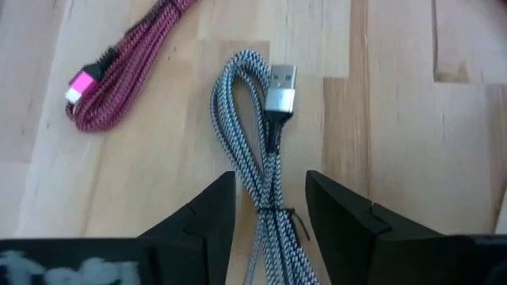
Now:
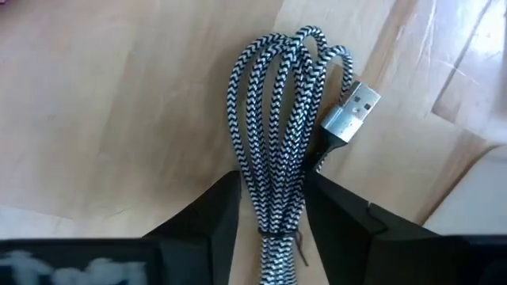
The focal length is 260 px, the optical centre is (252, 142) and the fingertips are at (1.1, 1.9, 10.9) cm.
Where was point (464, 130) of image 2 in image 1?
[488, 85]
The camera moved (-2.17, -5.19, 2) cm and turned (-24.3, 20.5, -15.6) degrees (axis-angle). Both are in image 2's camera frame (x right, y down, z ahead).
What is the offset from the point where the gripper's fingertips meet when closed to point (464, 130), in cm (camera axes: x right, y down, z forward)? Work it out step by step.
In image 1: (488, 85)
Lens distortion: small
Without the rotation = (488, 85) rotated by (24.3, -20.5, 15.6) degrees = (393, 33)
Shift in y = 33 − 130 = -97 px
Pixels from centre = 33 − 142 = -109 px
Depth = (focal length × move down − pixels from centre × move ahead) ÷ shift = (260 × (-5.19) − (-109) × 2) ÷ (-97) = (-1349.4 − (-218)) ÷ (-97) = -1131.4 ÷ (-97) = 11.7 cm
Right of the camera = (x − centre x) × depth ÷ focal length = (464 − 252) × 11.7 ÷ 260 = 9.5 cm
Down from the camera = (y − centre y) × depth ÷ focal length = (130 − 142) × 11.7 ÷ 260 = -0.5 cm
Offset = (right, down, depth) − fingertips = (9.5, -0.5, 11.7) − (1.1, 1.9, 10.9) = (8.4, -2.4, 0.8) cm
Is that point where the fingertips would close? no
